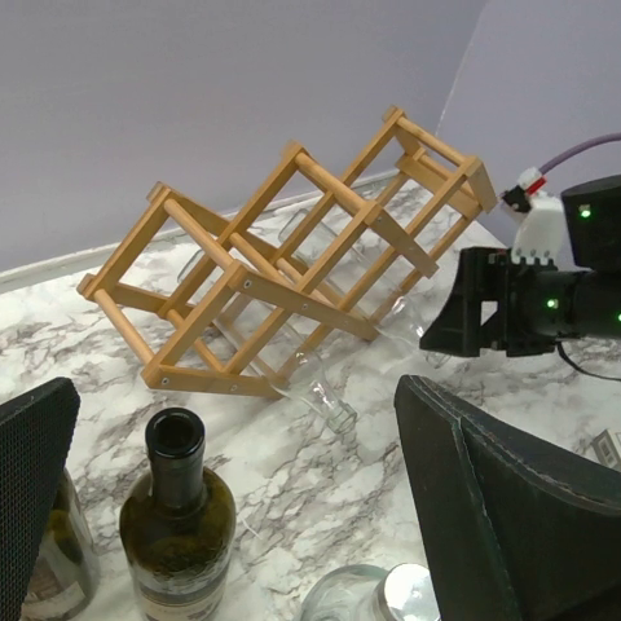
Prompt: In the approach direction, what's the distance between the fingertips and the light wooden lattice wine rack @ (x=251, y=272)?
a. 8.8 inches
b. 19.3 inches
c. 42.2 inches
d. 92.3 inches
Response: a

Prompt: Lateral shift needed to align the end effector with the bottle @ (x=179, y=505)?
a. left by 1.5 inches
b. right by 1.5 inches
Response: a

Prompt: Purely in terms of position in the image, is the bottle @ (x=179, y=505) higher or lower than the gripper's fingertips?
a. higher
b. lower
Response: b

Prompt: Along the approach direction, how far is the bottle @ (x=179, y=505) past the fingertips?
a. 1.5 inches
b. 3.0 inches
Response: a

